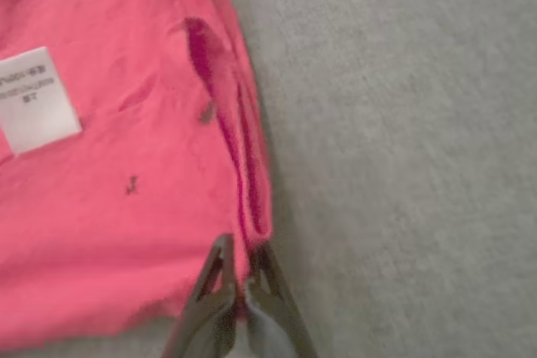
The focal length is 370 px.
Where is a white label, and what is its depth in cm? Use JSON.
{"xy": [27, 100], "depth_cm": 13.6}
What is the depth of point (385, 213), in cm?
11.6
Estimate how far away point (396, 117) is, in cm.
12.6
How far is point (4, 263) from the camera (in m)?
0.130
